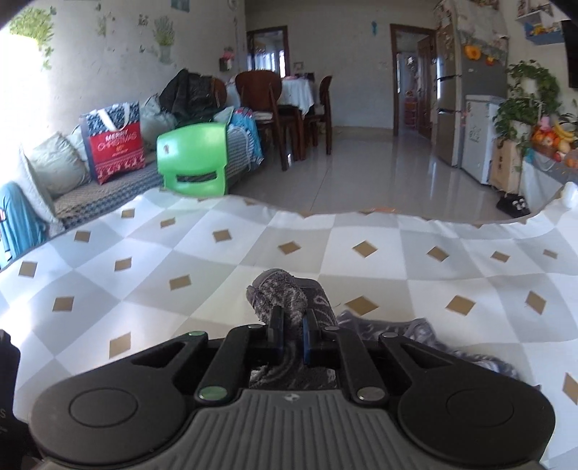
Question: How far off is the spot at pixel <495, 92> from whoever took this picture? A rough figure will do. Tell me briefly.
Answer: 1.6 m from the camera.

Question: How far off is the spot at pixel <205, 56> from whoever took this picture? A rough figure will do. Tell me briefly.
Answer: 2.1 m from the camera.

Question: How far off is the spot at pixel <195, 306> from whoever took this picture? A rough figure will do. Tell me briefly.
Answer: 0.4 m from the camera.

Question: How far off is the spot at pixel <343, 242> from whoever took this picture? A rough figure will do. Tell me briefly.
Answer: 0.6 m from the camera.

